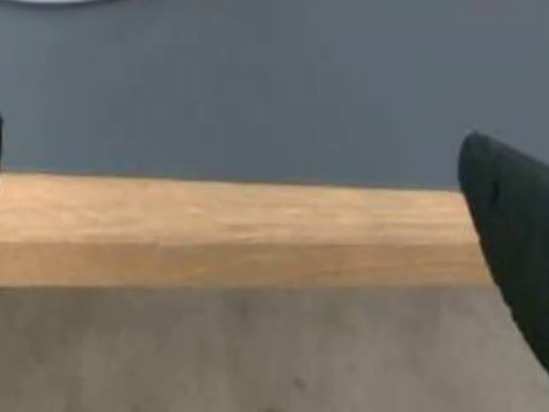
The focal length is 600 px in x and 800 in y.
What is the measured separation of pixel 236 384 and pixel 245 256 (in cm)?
86.3

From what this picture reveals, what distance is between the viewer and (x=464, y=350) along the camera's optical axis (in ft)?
4.007

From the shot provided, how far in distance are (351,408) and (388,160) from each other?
2.857ft

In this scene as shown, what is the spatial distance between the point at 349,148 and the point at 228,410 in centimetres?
82.6

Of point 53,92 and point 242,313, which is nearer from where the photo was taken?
point 53,92

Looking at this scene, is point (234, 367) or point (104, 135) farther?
point (234, 367)

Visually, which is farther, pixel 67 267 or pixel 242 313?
pixel 242 313

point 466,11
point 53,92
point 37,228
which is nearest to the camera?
point 37,228

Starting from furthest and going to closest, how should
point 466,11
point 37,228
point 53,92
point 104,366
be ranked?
point 104,366 > point 466,11 > point 53,92 > point 37,228

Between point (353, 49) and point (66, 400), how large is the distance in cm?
83.3

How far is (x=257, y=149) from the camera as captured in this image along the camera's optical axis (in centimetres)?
25.8

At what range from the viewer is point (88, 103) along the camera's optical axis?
0.819 ft

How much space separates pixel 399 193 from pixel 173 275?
0.099m

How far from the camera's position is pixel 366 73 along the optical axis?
0.303 meters

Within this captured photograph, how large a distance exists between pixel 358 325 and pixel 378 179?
961 millimetres

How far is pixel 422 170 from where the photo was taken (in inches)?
10.71

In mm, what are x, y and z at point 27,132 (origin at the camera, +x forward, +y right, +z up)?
(233, -103, 23)

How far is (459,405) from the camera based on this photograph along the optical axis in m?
1.145

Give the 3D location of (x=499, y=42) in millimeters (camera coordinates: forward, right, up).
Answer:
(343, 122, 68)

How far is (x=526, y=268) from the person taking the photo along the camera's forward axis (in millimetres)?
114

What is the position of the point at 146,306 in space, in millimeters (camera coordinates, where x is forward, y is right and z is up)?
(1120, -248, -144)

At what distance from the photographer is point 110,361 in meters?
1.037

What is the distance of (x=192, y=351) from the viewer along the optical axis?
1086 mm
